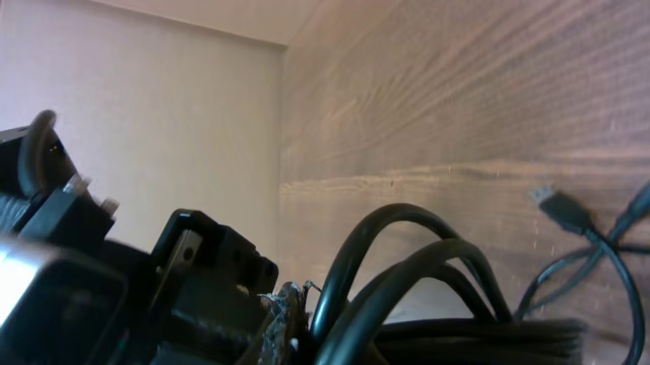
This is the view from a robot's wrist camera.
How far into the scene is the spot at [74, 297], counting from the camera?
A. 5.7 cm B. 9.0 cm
B. 9.0 cm
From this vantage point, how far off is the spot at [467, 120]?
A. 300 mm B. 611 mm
A. 300 mm
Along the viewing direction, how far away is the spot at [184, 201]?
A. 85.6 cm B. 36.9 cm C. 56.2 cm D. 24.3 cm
A. 85.6 cm
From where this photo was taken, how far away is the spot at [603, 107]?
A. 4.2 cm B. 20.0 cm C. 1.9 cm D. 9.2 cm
B. 20.0 cm
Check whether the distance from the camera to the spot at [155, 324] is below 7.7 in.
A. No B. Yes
B. Yes
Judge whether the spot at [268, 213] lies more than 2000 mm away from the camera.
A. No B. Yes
A. No
